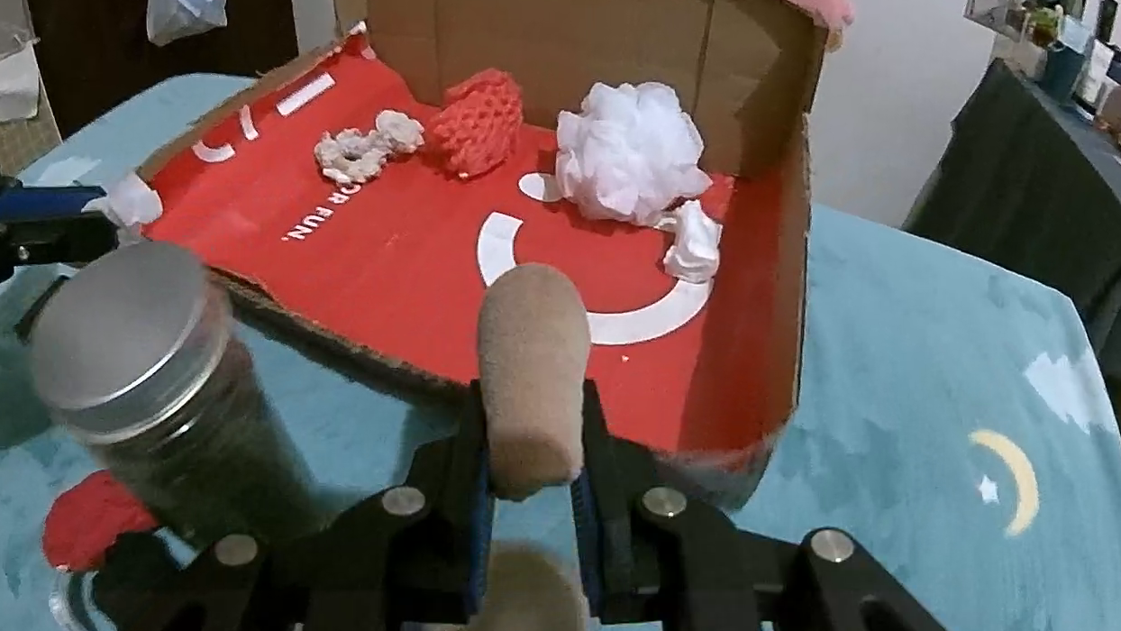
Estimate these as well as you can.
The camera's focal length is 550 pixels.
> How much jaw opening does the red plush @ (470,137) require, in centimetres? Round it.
Approx. 6cm
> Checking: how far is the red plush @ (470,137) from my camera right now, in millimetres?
Approx. 347mm
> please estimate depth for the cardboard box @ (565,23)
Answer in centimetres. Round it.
Approx. 37cm
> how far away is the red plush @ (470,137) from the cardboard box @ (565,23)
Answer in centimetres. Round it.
Approx. 11cm
